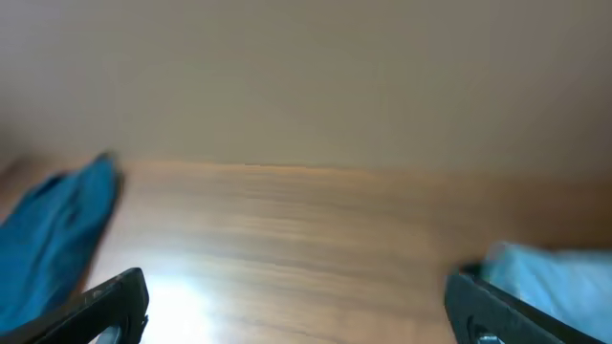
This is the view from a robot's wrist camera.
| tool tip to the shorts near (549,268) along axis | 8.7in |
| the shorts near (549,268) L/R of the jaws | right |
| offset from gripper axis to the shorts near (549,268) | right by 11.7in, down by 7.5in |
